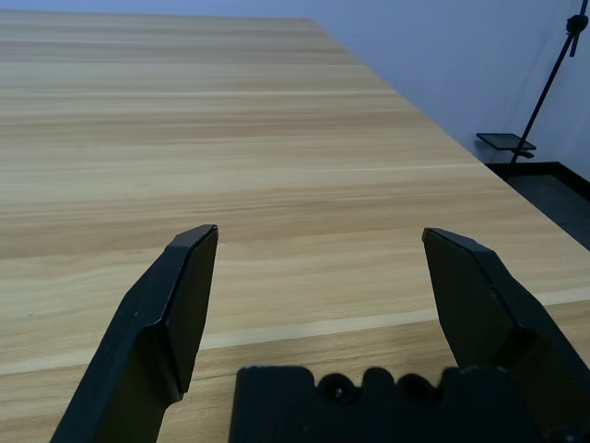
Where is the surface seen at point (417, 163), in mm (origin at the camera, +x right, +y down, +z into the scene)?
(119, -52, 340)

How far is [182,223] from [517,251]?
0.23 metres

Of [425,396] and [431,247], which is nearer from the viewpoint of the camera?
[425,396]

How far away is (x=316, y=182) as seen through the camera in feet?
1.02

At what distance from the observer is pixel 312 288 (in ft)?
0.70

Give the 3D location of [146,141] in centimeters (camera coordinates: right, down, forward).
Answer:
(-14.5, -7.8, 36.7)

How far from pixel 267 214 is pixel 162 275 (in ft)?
0.60

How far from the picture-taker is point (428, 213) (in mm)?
277

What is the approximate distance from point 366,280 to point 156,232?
0.15 m

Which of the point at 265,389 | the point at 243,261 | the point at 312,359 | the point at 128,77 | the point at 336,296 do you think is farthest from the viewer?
the point at 128,77

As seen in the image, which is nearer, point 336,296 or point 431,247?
point 431,247

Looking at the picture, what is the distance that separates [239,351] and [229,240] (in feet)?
0.28

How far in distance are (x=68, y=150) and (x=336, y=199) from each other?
26.5 cm

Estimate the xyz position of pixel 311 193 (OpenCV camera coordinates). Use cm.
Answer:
(1.8, -2.1, 29.6)

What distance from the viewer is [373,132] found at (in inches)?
15.29

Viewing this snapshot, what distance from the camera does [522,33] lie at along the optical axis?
1.09 m

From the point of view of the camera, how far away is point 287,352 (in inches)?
7.06

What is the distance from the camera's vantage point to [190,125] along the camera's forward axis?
402 millimetres

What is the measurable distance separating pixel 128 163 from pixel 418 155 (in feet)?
0.90

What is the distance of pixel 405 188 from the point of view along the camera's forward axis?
304mm

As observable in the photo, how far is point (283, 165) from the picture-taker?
332 millimetres

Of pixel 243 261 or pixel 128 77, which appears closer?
pixel 243 261

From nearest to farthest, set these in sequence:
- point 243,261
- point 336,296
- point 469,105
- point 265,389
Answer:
point 265,389, point 336,296, point 243,261, point 469,105
